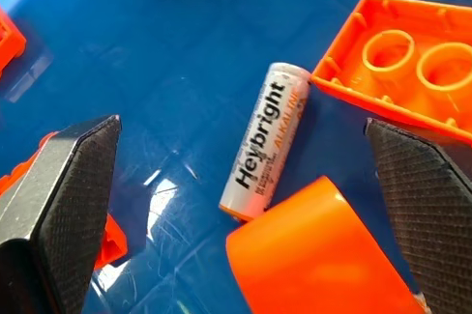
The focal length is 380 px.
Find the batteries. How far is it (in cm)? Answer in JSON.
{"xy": [265, 139], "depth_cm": 12.2}
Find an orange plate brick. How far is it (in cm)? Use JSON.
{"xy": [424, 67], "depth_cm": 10.3}
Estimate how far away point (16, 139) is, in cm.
17.7
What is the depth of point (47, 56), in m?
0.183
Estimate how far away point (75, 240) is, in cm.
7.0
